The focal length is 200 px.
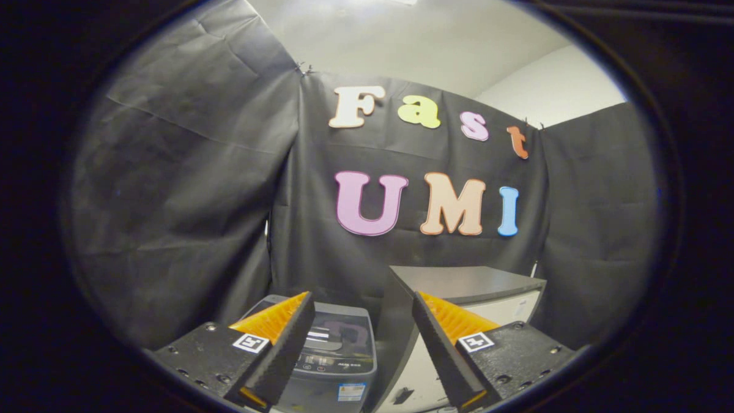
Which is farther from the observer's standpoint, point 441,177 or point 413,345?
point 441,177

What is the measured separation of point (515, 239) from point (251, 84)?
1526 millimetres

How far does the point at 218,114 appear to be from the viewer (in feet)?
1.523

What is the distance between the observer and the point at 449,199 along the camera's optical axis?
823mm

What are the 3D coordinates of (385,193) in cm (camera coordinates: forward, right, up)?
(84.0, 7.6, 6.2)

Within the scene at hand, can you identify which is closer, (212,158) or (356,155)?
(212,158)

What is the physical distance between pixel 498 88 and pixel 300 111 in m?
2.006

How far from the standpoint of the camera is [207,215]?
1.486ft

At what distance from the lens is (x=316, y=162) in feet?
2.840

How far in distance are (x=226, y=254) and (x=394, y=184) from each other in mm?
717

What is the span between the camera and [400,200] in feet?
2.742

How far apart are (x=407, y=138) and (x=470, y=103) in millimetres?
579

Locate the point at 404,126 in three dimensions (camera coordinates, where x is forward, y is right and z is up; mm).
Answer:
(873, 174, 439)

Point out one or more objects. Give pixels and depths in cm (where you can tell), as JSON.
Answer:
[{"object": "dark glossy lid", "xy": [340, 333], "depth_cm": 46.8}, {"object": "boxy cabinet", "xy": [462, 284], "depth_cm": 38.7}, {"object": "washing machine", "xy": [331, 364]}]

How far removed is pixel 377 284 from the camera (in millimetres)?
827

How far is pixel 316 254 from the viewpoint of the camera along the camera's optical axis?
84.1cm

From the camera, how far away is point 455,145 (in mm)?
876

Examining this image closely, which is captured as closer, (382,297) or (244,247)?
(244,247)
